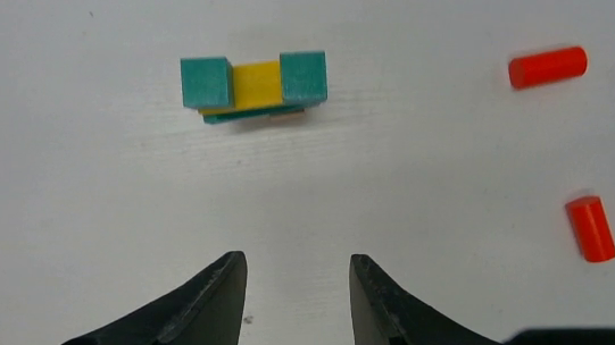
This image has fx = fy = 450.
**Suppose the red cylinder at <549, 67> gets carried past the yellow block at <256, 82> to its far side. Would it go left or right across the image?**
left

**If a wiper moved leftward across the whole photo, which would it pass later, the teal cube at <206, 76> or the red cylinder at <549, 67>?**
the teal cube

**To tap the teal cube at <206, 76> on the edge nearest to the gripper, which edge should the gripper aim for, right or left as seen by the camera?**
right

